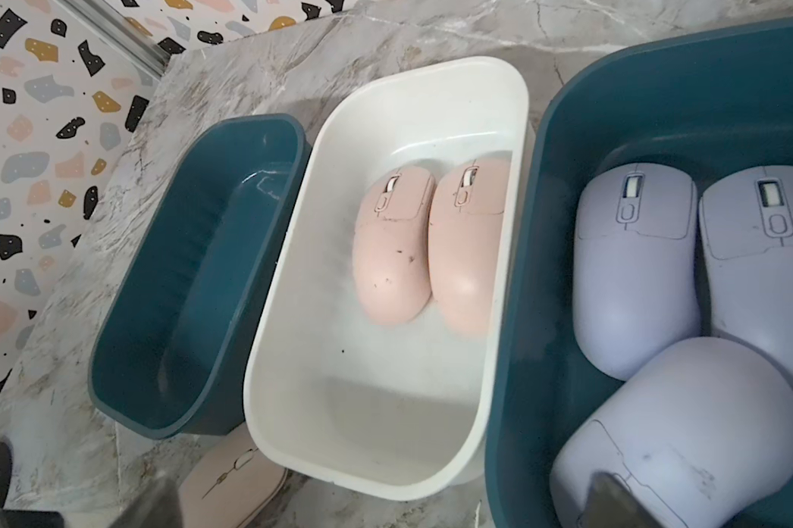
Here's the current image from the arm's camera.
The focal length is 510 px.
If the robot picked up the blue bin located at column 170, row 356, would it need to carry it left or right to reach the white bin located at column 367, row 403? Answer: Right.
Taking the pink mice located at column 392, row 274 as reference, does the blue bin located at column 170, row 356 lie to the right or left of it in the picture? Answer: Left.
relative to the pink mice located at column 392, row 274, is the white bin located at column 367, row 403 down or up in the photo Answer: Down.
